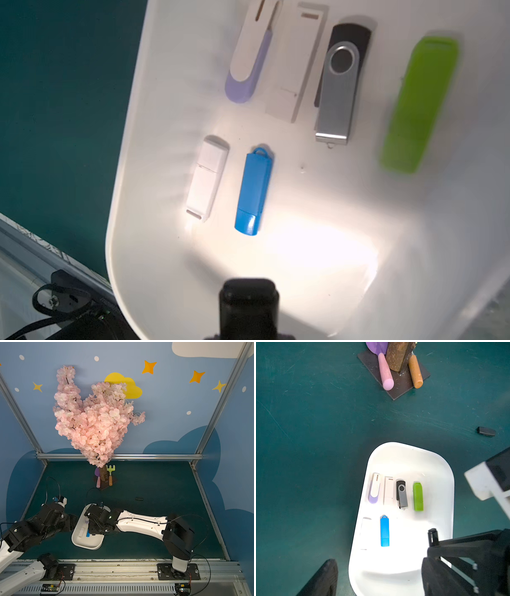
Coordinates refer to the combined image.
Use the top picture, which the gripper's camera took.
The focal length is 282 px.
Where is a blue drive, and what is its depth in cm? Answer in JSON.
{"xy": [252, 193], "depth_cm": 18.4}
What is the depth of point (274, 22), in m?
0.16
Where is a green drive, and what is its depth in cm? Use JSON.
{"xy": [420, 102], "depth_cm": 13.7}
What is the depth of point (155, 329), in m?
0.17
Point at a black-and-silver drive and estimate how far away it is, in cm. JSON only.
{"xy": [339, 84], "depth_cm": 14.8}
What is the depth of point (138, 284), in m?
0.18
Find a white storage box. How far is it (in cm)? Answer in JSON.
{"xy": [124, 220], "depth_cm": 18.1}
